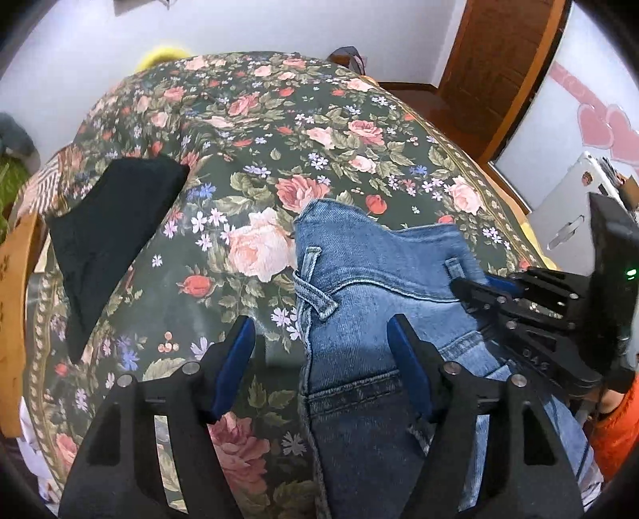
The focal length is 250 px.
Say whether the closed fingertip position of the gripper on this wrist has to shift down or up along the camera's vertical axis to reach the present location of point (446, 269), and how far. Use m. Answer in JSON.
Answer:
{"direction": "up", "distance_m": 0.025}

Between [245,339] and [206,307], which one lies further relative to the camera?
[206,307]

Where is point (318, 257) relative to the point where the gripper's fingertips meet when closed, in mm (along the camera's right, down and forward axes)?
(-1, -35, 6)

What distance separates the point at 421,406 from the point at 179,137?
1.305 ft

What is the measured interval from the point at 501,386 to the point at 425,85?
2.457 meters

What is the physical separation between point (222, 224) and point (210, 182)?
0.146 feet

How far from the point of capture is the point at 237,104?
35.2 centimetres

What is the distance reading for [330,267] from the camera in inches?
5.18

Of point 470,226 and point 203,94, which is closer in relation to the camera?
point 470,226

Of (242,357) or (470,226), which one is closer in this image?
(242,357)

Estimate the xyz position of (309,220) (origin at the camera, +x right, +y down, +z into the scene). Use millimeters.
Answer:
(-7, -24, 156)

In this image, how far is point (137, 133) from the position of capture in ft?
1.014

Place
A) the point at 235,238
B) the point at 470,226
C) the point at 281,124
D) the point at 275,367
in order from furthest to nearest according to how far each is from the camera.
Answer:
the point at 281,124
the point at 470,226
the point at 235,238
the point at 275,367

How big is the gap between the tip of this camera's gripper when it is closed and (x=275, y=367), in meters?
0.046

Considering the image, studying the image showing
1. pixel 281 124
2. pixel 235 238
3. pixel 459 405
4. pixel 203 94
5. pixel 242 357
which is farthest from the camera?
pixel 203 94

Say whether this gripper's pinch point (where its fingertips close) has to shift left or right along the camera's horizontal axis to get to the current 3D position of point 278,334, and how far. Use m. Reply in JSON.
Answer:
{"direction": "left", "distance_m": 0.028}

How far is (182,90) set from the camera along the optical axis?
33.3 centimetres

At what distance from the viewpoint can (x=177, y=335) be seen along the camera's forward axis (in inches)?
5.20

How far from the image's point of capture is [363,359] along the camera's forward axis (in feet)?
0.365

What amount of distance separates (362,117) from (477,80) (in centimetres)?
189.1

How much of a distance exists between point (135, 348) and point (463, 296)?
23.8cm

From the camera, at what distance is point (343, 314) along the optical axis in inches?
4.61

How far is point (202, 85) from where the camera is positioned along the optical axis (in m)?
0.354

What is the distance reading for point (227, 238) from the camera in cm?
17.2

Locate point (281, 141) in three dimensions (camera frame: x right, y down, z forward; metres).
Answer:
(-0.048, -0.142, 0.273)

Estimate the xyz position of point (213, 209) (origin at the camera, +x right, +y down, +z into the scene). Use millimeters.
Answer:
(-84, -38, 177)

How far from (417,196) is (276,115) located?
0.232m
